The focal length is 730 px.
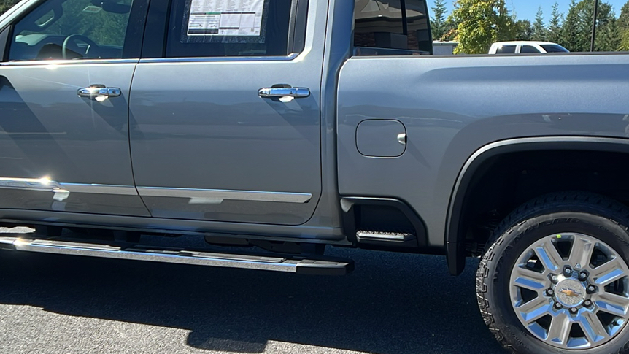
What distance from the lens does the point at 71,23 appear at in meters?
4.43

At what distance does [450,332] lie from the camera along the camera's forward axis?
412 centimetres

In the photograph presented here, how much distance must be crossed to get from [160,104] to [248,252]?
3.61ft

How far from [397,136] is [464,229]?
59 cm

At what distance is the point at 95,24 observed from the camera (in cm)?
439

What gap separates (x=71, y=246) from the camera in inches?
168

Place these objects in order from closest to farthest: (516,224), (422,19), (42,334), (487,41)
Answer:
(516,224) → (42,334) → (422,19) → (487,41)

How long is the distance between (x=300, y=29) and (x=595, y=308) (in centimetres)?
203

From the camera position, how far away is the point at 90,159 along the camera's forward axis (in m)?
4.23

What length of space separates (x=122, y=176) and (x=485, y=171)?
2.01 m

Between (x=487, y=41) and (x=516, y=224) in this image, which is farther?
(x=487, y=41)

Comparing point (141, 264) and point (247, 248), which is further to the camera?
point (141, 264)

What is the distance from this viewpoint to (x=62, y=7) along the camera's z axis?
4458 millimetres

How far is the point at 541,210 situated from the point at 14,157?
3.02m

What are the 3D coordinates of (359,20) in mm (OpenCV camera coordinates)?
(252, -870, 4100)

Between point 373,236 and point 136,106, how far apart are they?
4.88ft

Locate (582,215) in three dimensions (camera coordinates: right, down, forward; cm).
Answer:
(124, 18, 334)

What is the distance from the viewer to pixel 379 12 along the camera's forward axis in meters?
4.45

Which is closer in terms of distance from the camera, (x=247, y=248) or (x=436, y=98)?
(x=436, y=98)

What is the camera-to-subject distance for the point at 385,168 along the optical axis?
3634 millimetres

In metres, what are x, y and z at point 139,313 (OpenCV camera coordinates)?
(-1.06, 0.83, 4.50)

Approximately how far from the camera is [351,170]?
3.70m

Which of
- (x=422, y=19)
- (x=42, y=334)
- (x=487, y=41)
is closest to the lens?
(x=42, y=334)
